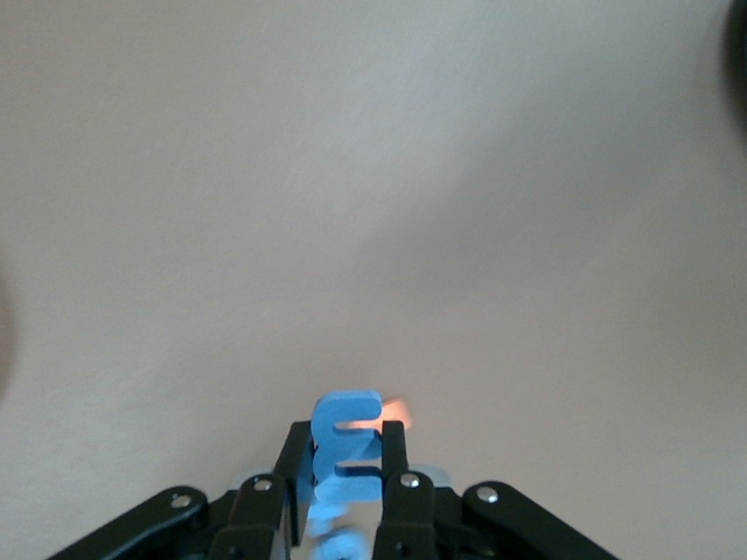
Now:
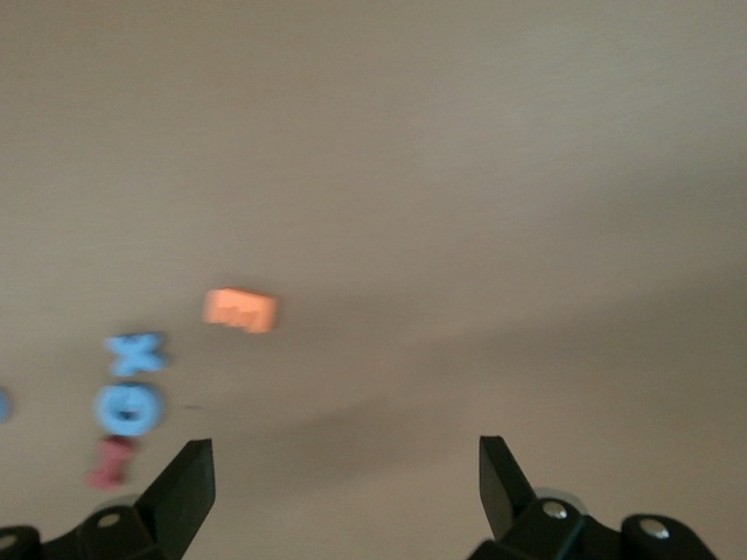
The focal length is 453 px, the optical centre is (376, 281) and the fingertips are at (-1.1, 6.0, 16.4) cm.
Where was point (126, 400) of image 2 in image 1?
[338, 549]
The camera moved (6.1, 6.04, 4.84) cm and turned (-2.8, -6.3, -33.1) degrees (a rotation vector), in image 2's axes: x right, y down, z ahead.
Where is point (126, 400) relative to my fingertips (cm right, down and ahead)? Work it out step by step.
Match in image 1: (338, 549)
Lens distortion: small
Without the rotation = (338, 549) rotated by (2.8, 6.3, 33.1) degrees = (258, 469)
Disparity in x = 258 − 126 = 132 px
Pixels from centre = 258 − 376 = -118 px
Depth = (focal length × move right − pixels from centre × move ahead) / disparity = (453 × 6.1 − (-118) × 4.84) / 132 = (2763.3 − (-571.12)) / 132 = 3334.42 / 132 = 25.3 cm
Right of the camera = (x − centre x) × depth / focal length = (126 − 376) × 25.3 / 453 = -14.0 cm
Down from the camera = (y − centre y) × depth / focal length = (400 − 281) × 25.3 / 453 = 6.6 cm
From the fingertips = (right, down, depth) − fingertips = (-14.0, 6.6, 25.3) − (-1.1, 6.0, 16.4) = (-12.9, 0.6, 8.9) cm
Between the fingers? no
